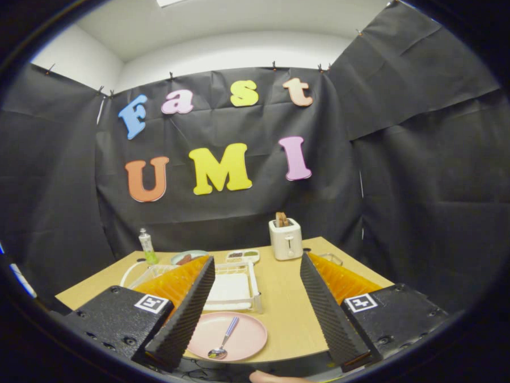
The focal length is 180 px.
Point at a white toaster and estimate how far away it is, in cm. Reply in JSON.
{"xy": [285, 236], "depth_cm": 72.5}
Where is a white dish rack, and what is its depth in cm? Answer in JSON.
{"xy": [235, 295], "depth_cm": 44.6}
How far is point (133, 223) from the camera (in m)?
0.957
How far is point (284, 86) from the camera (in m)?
1.133
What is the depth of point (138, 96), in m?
0.992
